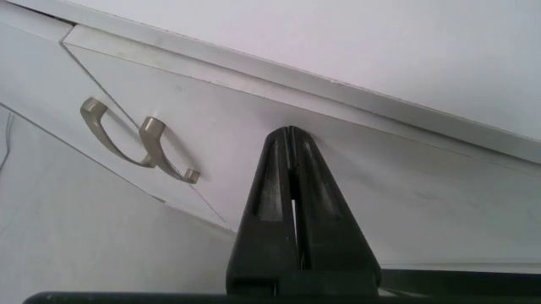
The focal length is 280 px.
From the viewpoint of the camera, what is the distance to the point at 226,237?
99.1cm

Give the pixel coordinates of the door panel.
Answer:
(406, 194)

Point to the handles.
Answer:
[152, 130]
